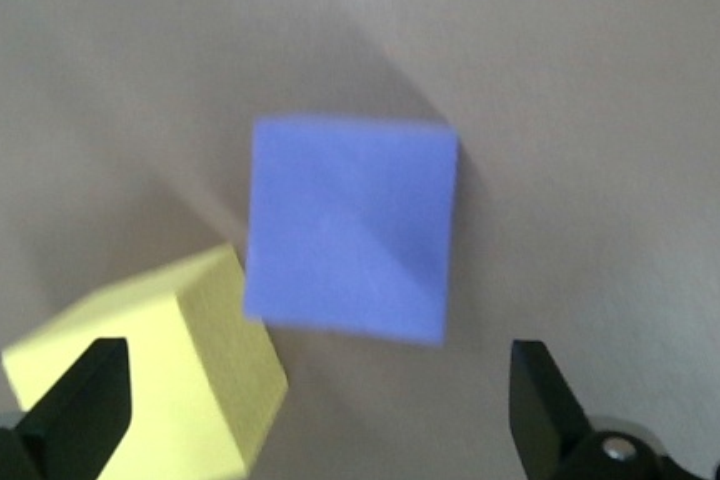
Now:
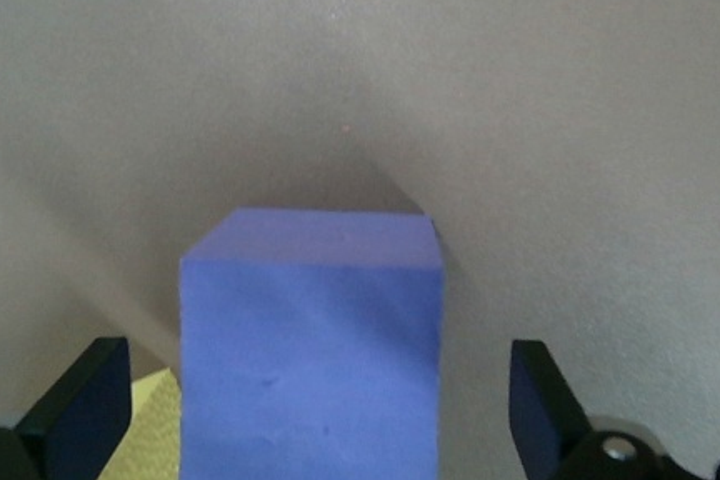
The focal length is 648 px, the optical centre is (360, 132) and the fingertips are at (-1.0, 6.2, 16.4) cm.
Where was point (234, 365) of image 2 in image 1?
[290, 208]
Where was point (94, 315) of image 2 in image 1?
[173, 199]
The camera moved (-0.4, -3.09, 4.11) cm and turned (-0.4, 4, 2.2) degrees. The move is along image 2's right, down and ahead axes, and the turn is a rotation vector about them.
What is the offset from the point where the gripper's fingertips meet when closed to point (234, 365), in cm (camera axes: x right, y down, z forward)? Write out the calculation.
Same point in image 1: (290, 208)
Lens distortion: small
Corrected for the turn = (290, 208) rotated by (0.4, -4, -2.2) degrees = (247, 208)
Disparity in y = 208 - 365 = -157 px
Pixels from centre = 208 - 132 = 76 px
Depth = (focal length · move down - pixels from centre · move ahead) / disparity = (648 · (-3.09) - 76 · 4.11) / (-157) = (-2002.32 - 312.36) / (-157) = -2314.68 / (-157) = 14.7 cm
Right of the camera = (x - centre x) · depth / focal length = (234 - 360) · 14.7 / 648 = -2.9 cm
Down from the camera = (y - centre y) · depth / focal length = (365 - 132) · 14.7 / 648 = 5.3 cm
Offset = (right, down, depth) - fingertips = (-2.9, 5.3, 14.7) - (-1.0, 6.2, 16.4) = (-1.9, -0.9, -1.7) cm
Between the fingers? maybe
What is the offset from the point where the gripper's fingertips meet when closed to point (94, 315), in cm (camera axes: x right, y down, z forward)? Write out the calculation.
Same point in image 1: (173, 199)
Lens distortion: small
Corrected for the turn = (173, 199) rotated by (0.4, -4, -2.2) degrees = (126, 204)
Disparity in y = 204 - 315 = -111 px
Pixels from centre = 204 - 132 = 72 px
Depth = (focal length · move down - pixels from centre · move ahead) / disparity = (648 · (-3.09) - 72 · 4.11) / (-111) = (-2002.32 - 295.92) / (-111) = -2298.24 / (-111) = 20.7 cm
Right of the camera = (x - centre x) · depth / focal length = (94 - 360) · 20.7 / 648 = -8.5 cm
Down from the camera = (y - centre y) · depth / focal length = (315 - 132) · 20.7 / 648 = 5.8 cm
Offset = (right, down, depth) - fingertips = (-8.5, 5.8, 20.7) - (-1.0, 6.2, 16.4) = (-7.5, -0.4, 4.3) cm
Between the fingers? no
